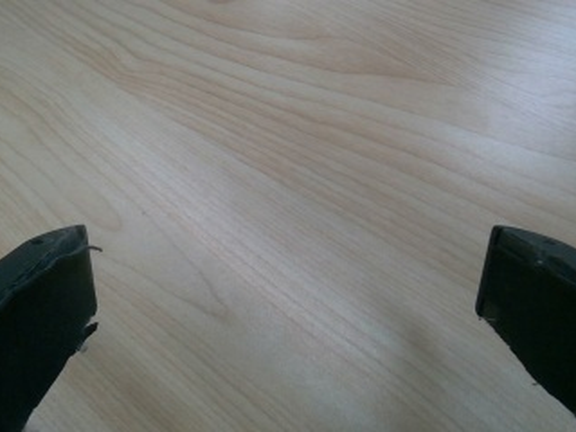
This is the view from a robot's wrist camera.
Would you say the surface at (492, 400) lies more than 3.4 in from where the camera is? yes
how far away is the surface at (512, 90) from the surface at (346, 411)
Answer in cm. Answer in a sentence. A straight line from the surface at (346, 411) to the surface at (512, 90) would be 14.6 cm long.
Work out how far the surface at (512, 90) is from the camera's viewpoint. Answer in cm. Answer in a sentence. The surface at (512, 90) appears at a camera distance of 17.2 cm.
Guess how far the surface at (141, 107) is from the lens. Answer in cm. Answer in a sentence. In camera coordinates, the surface at (141, 107) has a depth of 15.8 cm.
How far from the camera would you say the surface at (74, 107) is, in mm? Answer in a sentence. The distance from the camera to the surface at (74, 107) is 156 mm.
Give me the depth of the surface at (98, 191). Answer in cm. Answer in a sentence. From the viewpoint of this photo, the surface at (98, 191) is 13.6 cm away.
